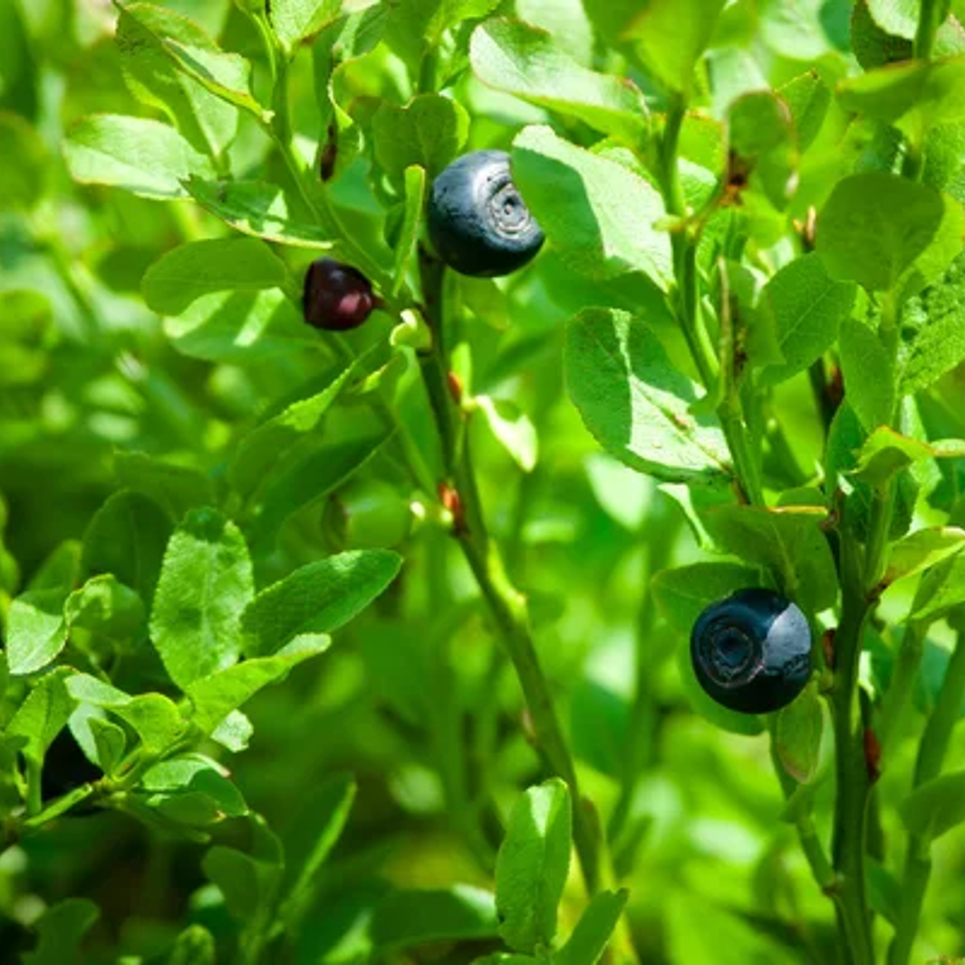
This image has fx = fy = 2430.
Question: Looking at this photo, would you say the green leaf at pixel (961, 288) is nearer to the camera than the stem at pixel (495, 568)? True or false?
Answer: true

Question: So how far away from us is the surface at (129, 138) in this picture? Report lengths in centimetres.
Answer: 17.5 centimetres

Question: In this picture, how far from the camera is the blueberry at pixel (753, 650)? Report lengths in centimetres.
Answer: 15.0 centimetres

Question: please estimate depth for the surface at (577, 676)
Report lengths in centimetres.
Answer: 23.7 centimetres

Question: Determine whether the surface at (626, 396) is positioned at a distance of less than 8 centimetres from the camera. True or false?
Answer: false

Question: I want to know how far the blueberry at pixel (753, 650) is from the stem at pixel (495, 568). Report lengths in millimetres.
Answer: 34 millimetres

